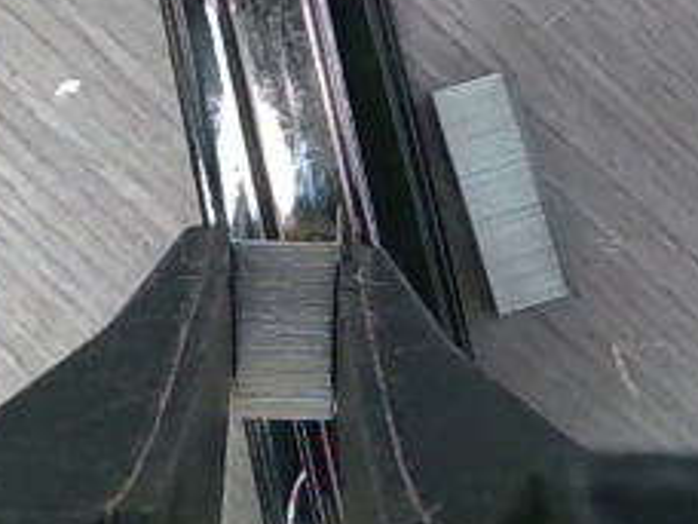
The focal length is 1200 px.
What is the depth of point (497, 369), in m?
0.184
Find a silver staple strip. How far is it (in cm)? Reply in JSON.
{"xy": [479, 124], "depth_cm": 18.4}
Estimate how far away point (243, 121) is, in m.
0.169
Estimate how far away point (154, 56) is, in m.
0.187
